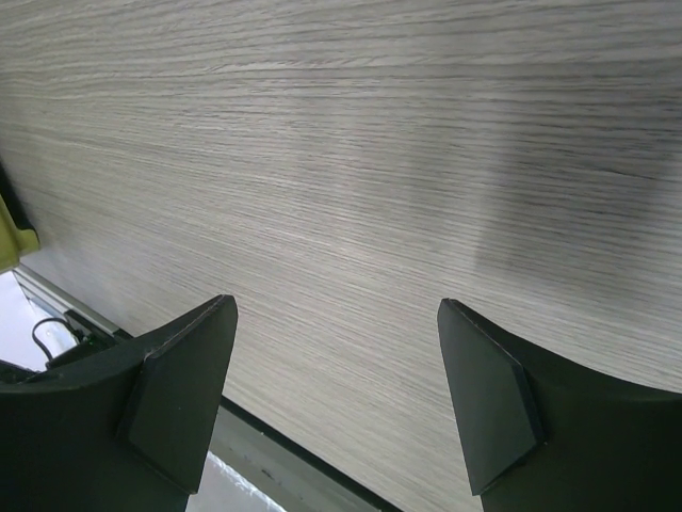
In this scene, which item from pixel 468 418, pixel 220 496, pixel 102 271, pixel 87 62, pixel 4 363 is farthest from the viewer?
pixel 220 496

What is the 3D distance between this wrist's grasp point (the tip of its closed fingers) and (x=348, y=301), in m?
0.070

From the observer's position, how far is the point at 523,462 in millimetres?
79

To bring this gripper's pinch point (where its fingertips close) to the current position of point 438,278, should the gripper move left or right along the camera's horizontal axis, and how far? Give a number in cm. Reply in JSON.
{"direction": "right", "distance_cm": 4.4}

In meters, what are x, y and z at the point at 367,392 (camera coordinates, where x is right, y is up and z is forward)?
(0.015, -0.081, 0.247)

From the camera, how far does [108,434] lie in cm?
6.9

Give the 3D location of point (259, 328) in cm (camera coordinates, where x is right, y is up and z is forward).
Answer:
(-5.7, -5.0, 28.9)

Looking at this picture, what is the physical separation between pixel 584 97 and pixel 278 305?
0.195 m

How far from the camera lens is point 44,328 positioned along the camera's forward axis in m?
0.733

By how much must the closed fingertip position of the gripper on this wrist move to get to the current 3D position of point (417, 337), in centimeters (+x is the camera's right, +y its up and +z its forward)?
(3.9, -2.2, 5.2)

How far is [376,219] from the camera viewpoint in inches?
7.22

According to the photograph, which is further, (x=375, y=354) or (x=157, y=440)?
(x=375, y=354)

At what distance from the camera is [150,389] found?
0.083m

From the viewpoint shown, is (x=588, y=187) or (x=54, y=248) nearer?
(x=588, y=187)

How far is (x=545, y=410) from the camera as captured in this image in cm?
7.2

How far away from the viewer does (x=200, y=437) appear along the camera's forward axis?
4.46 inches

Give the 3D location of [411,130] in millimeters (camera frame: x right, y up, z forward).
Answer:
(26, 46, 154)

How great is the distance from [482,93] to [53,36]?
29.5 centimetres

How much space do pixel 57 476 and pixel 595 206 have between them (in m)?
0.147

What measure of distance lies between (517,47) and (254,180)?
0.141 metres

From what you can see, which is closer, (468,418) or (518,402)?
(518,402)

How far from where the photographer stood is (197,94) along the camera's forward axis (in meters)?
0.217

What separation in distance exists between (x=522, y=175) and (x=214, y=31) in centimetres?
15.0

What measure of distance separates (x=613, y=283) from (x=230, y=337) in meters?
0.129

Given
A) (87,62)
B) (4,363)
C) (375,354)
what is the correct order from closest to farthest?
1. (375,354)
2. (87,62)
3. (4,363)

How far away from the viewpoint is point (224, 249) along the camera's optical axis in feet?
0.882

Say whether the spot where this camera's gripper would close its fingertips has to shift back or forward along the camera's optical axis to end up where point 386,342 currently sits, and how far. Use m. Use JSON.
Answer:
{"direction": "forward", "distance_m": 0.067}
